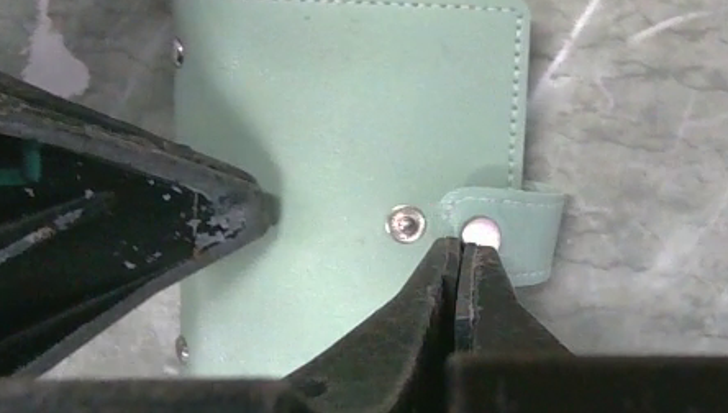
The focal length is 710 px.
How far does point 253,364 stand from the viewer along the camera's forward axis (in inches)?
7.08

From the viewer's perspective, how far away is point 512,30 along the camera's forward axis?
16.2cm

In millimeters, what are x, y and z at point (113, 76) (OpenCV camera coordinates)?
(-59, -32, 183)

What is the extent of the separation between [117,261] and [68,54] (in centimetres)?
6.1

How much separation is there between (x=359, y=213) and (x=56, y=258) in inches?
2.49

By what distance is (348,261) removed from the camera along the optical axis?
0.174 m

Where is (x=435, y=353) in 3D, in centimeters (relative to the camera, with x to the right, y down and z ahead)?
(0.9, 1.9, 9.2)

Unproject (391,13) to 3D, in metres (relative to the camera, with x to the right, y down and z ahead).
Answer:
(0.007, -0.045, 0.166)

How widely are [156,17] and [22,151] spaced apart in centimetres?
5.7

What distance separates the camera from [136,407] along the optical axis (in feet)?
0.119

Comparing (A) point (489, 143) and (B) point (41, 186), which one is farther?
(A) point (489, 143)

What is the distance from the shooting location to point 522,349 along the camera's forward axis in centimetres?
8.9

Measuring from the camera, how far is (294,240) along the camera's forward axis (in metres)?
0.177

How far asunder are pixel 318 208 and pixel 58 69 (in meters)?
0.071

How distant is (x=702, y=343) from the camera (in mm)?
171

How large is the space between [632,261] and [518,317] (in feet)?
0.264

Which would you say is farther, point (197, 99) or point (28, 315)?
point (197, 99)

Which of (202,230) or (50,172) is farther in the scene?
(202,230)

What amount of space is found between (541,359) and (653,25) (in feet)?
0.477

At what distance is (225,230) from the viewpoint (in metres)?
0.164

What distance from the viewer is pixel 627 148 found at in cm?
16.5
